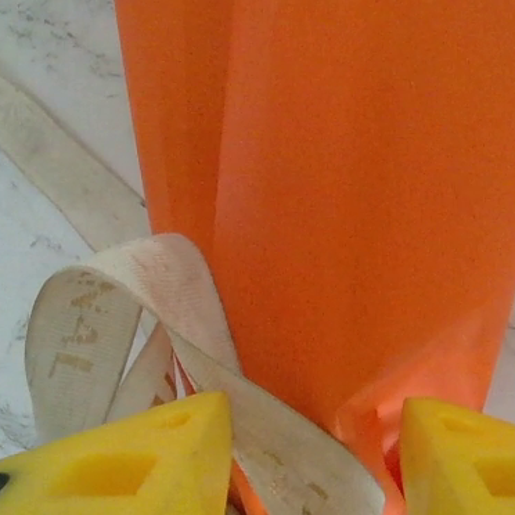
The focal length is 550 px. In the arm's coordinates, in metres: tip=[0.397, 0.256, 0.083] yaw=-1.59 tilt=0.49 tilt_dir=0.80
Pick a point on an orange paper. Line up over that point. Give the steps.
Orange paper: pixel (356, 125)
Where the gripper would land: (404, 315)
Error right in the image ≈ 0.000 m
Error up in the image ≈ 0.051 m
Image right, in the arm's axes = (cos(yaw), sin(yaw)) = (cos(-1.59), sin(-1.59)) = (-0.019, -1.000)
Image up, in the arm's axes = (-sin(yaw), cos(yaw)) = (1.000, -0.019)
Move = error right * image right + error up * image up = 0.000 * (-0.019, -1.000) + 0.051 * (1.000, -0.019) = (0.051, -0.001) m
Goal = tip + move = (0.397, 0.256) + (0.051, -0.001) = (0.448, 0.255) m
Distance to move = sqrt(0.051^2 + (-0.001)^2) = 0.051 m
Lined up to begin with (within 0.02 m)? 0.051 >= 0.02, so no
